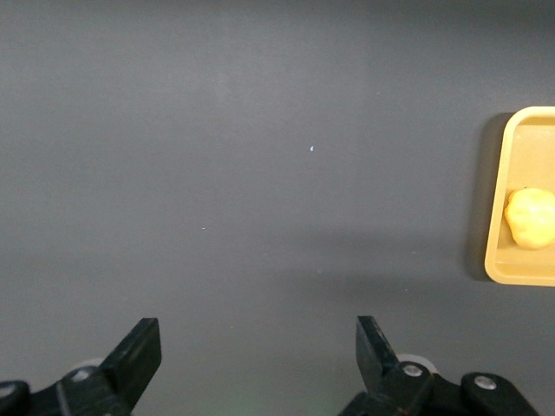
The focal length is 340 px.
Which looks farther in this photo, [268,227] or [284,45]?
[268,227]

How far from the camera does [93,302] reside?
0.598 metres

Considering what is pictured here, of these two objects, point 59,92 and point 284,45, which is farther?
point 59,92

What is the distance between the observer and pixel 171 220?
556 mm

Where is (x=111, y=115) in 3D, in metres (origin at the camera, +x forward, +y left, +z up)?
(0.527, 0.267, 0.152)

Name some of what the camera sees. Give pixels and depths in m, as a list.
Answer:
- potato (531,217): 0.475 m

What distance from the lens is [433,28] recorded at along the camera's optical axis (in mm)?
473

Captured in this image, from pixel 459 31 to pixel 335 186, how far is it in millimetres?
279

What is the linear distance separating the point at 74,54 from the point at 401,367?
0.613 metres

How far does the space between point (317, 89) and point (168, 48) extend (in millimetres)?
233

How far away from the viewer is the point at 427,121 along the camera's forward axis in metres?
0.499

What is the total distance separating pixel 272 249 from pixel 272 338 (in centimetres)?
16.4

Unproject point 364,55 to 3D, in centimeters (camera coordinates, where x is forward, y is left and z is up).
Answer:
(48.6, -12.3, 22.8)

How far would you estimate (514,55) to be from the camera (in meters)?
0.473

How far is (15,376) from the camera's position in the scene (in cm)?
64.1

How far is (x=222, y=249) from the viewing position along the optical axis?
0.561m

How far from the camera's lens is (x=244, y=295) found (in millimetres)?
575
